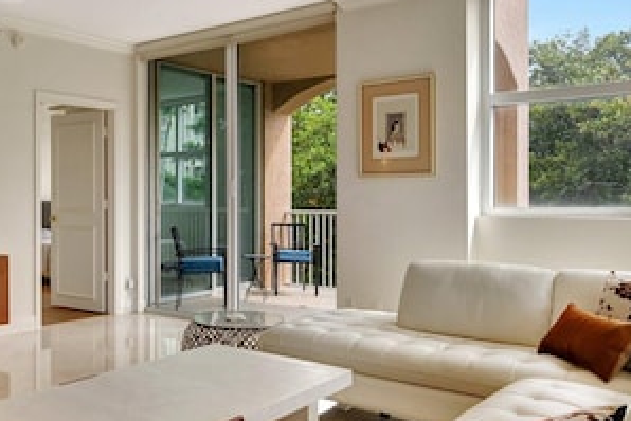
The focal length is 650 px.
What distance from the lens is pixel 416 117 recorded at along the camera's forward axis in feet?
15.9

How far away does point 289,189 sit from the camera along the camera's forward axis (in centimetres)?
804

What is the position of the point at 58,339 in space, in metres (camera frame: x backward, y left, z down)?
(-5.06, 2.09, 1.05)

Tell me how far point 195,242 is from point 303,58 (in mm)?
2130

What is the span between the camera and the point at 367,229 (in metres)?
5.06

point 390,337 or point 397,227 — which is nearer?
point 390,337

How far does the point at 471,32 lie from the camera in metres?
4.71

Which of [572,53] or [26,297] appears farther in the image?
[26,297]

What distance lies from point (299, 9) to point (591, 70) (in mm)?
2208

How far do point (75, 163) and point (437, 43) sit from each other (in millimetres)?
3771

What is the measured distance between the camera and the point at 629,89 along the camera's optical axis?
4.34m

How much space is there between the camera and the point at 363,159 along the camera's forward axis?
5080mm

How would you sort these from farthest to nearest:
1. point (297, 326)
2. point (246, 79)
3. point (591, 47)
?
1. point (246, 79)
2. point (591, 47)
3. point (297, 326)

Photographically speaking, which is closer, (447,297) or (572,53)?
(447,297)

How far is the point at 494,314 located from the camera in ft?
11.6

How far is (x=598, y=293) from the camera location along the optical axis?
3365 mm

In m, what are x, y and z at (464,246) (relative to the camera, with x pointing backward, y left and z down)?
(-4.66, -1.00, 0.25)

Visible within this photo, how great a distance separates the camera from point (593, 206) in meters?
4.48

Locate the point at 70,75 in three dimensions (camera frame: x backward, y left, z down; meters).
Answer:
(-5.72, 2.24, -1.24)

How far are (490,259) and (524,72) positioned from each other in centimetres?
131

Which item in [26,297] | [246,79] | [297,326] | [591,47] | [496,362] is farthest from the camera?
[246,79]

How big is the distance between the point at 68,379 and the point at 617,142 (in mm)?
3764

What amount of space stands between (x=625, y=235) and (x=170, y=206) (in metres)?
3.98
